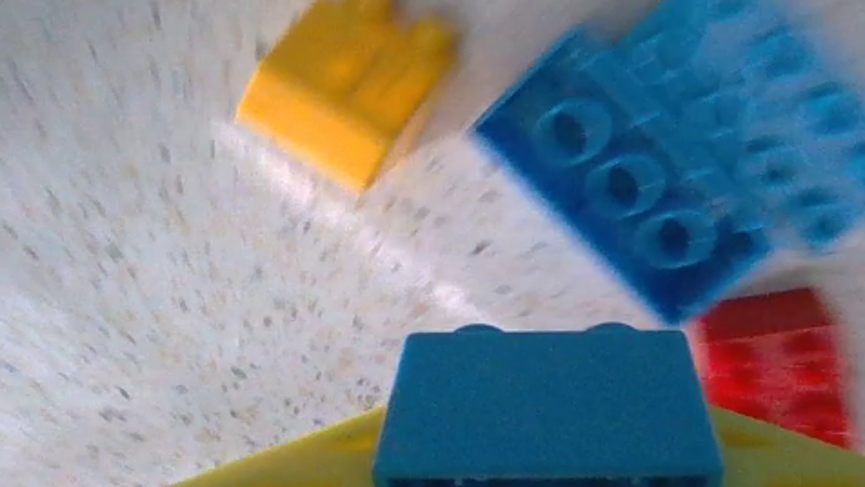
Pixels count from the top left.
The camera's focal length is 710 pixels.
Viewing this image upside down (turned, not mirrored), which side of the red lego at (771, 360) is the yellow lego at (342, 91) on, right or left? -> Right.
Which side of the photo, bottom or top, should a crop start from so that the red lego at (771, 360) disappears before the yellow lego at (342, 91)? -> Bottom.
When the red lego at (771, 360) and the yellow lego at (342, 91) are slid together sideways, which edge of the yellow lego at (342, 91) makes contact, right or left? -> Right.
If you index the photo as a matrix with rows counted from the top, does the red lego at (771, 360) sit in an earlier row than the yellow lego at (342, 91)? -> No.
